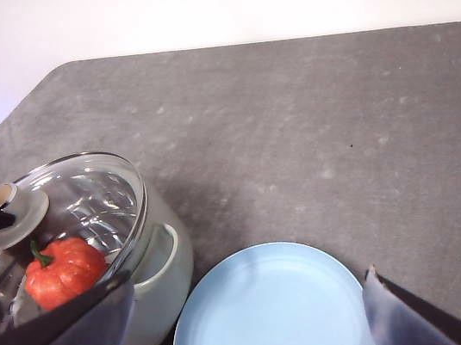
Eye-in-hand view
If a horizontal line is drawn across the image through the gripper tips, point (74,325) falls below it.
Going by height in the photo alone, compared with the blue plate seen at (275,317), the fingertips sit higher.
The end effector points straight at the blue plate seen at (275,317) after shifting 2.8 centimetres to the right and 18.4 centimetres down.
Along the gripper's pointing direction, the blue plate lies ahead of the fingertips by 22.0 centimetres.
